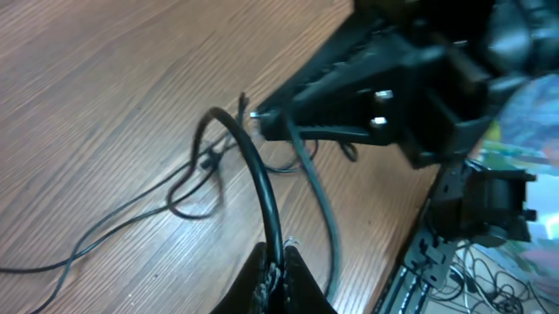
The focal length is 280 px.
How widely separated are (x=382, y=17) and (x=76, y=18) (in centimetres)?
54.2

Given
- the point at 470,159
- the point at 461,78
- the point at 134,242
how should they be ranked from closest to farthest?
1. the point at 461,78
2. the point at 134,242
3. the point at 470,159

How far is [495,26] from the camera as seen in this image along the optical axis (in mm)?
130

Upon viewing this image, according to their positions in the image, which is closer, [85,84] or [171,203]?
[171,203]

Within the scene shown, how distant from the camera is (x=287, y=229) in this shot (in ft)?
1.397

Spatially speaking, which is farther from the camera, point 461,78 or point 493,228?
point 493,228

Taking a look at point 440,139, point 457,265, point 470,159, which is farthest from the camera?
point 457,265

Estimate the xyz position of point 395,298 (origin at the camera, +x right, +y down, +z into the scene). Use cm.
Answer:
(16.5, 20.4, 40.6)

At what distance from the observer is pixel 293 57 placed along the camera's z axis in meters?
0.542

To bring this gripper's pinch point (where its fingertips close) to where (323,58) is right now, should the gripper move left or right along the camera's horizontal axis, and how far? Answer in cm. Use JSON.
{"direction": "right", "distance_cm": 2.3}

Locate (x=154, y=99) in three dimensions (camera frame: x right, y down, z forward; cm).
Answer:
(-20.2, -9.2, 45.2)

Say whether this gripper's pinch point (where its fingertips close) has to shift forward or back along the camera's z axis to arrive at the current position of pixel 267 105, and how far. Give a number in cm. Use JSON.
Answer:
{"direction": "forward", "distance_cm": 5.5}

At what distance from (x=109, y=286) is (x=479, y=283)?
150.7cm

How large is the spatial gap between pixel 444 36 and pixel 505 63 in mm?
28

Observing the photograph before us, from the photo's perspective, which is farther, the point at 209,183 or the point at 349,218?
the point at 349,218

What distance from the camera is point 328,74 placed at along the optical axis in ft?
0.456

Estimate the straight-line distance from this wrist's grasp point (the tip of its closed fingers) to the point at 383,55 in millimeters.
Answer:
99

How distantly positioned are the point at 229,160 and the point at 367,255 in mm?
261

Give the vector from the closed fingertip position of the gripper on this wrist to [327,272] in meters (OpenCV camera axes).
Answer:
(0.071, 0.136, 0.321)

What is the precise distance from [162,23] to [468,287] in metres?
1.542

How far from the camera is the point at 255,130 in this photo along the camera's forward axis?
1.542ft

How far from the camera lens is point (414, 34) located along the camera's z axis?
13.0cm

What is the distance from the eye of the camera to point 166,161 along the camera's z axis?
1.386 feet

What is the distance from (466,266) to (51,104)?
1.595 meters

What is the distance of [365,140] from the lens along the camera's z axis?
16.7 cm

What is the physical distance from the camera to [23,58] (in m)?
0.430

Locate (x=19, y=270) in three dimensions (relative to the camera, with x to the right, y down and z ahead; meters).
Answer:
(-0.315, 0.137, 0.340)
